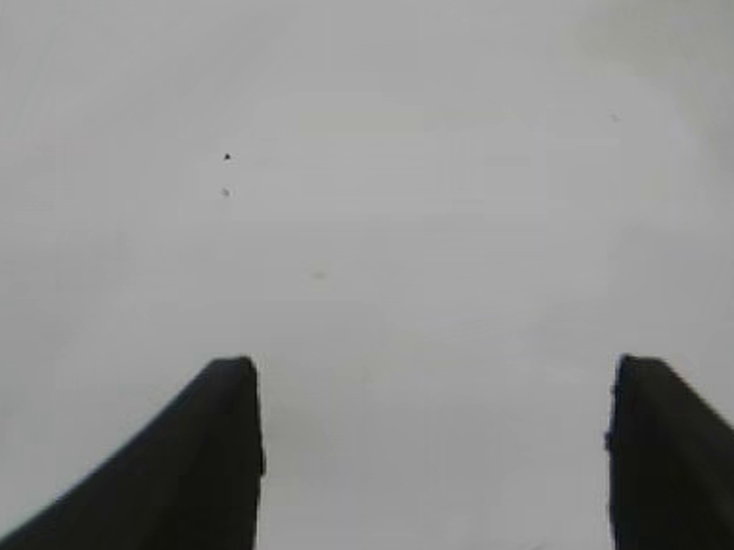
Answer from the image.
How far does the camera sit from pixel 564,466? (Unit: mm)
348 mm

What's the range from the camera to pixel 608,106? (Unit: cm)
42.9 cm

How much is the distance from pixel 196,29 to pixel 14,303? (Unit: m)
0.156 m

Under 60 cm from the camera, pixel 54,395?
yep

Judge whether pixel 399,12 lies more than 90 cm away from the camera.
nope

